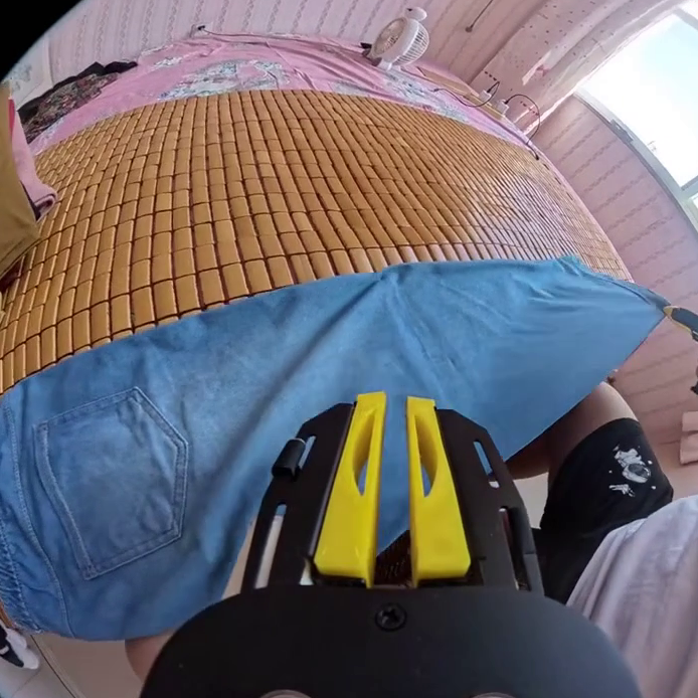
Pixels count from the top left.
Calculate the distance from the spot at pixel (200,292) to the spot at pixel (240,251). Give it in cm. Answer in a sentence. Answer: In the real scene, the spot at pixel (200,292) and the spot at pixel (240,251) are separated by 5.7 cm, point to point.
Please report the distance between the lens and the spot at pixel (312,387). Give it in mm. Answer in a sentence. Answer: The range from the camera to the spot at pixel (312,387) is 216 mm.
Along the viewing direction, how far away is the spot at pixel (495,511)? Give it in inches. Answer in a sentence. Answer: The distance from the camera to the spot at pixel (495,511) is 2.4 in.
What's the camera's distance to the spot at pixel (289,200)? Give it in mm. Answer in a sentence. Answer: The camera sees the spot at pixel (289,200) at a depth of 315 mm.
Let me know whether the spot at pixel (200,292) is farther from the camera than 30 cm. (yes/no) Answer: no
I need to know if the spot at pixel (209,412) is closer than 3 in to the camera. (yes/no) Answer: no
